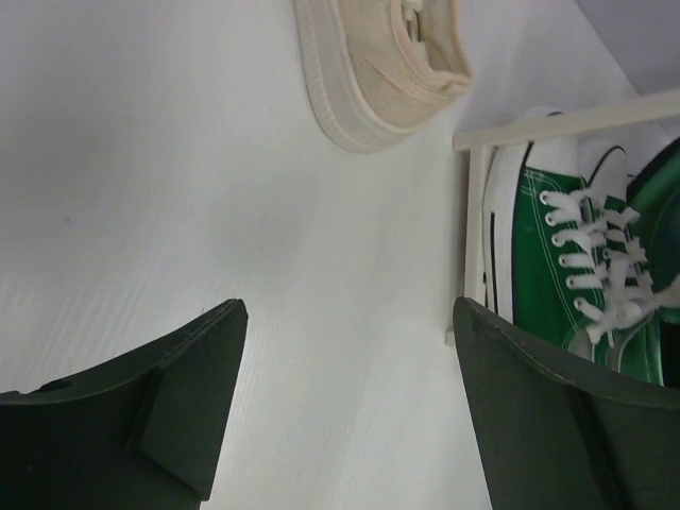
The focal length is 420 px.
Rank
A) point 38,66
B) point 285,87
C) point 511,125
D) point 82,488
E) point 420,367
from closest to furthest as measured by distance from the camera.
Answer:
point 82,488, point 38,66, point 285,87, point 511,125, point 420,367

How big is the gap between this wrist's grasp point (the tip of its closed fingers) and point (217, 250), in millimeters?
130

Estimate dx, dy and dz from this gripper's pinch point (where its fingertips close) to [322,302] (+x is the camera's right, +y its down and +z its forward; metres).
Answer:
(-0.017, 0.014, 0.145)

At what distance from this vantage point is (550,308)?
0.319m

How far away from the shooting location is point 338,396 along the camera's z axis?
308mm

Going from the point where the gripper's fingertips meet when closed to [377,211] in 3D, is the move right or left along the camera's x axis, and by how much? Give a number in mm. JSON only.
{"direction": "right", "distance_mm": 23}

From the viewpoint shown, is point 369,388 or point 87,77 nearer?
point 87,77

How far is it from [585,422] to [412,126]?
0.756 ft

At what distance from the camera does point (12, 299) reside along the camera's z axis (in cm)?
19.7

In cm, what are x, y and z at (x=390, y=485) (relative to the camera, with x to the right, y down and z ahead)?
(3.8, 19.1, 34.4)

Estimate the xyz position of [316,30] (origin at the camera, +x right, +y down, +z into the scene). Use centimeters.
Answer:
(-1.8, -13.6, 24.9)

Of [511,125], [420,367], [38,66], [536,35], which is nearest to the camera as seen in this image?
[38,66]

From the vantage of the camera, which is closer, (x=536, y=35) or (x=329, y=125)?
(x=329, y=125)

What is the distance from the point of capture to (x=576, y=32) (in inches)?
17.91

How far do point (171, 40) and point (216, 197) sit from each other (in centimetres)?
8.9

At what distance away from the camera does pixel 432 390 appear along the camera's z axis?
14.34 inches

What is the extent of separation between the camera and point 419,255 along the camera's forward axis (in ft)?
1.124

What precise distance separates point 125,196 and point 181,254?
4.3 centimetres

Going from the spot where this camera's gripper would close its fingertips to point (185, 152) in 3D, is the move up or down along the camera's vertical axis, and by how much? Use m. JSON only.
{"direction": "up", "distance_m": 0.078}

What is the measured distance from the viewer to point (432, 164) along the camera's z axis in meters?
0.345

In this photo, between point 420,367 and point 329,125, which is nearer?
point 329,125

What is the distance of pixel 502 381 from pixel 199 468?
0.079 meters

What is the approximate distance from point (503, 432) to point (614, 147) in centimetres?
37.7

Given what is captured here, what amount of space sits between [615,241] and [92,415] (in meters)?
0.389

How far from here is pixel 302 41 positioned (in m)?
0.263

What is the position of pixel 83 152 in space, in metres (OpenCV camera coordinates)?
(-0.133, -0.052, 0.209)

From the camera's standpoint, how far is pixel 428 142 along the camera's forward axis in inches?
13.40
